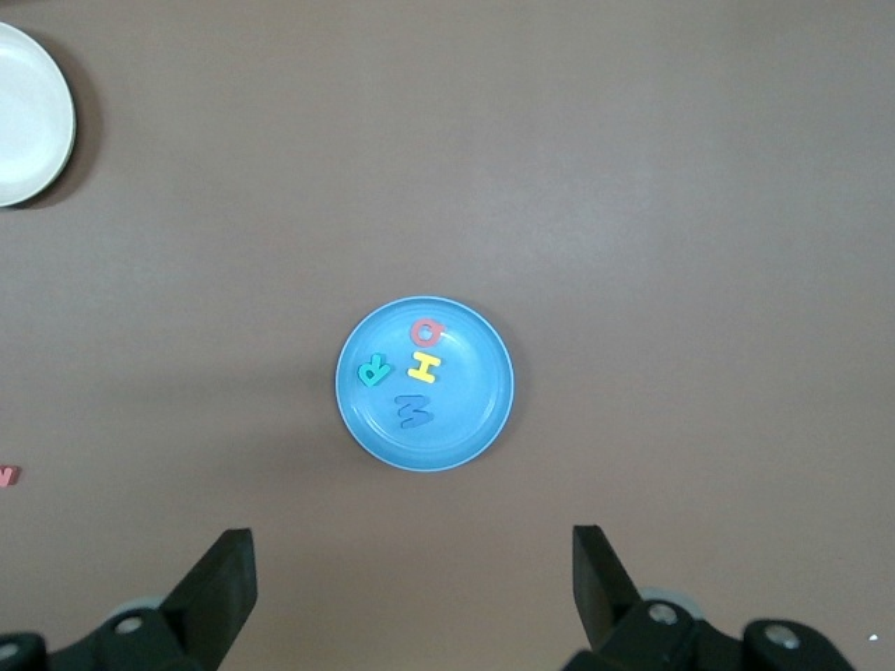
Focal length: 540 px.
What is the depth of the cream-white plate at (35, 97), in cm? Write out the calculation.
Real span ≈ 16.0 cm
Opposite edges: (37, 44), (37, 192)
Apparent span = 192 - 44 = 148 px
Depth = focal length · real span / apparent span = 540 · 16.0 / 148 = 58.4 cm
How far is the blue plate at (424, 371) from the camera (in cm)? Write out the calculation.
Real span ≈ 19.6 cm
Opposite edges: (336, 383), (512, 383)
Apparent span = 512 - 336 = 176 px
Depth = focal length · real span / apparent span = 540 · 19.6 / 176 = 60.1 cm
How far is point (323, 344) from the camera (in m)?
0.622
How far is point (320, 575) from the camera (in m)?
0.649
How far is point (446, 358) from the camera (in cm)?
61.4
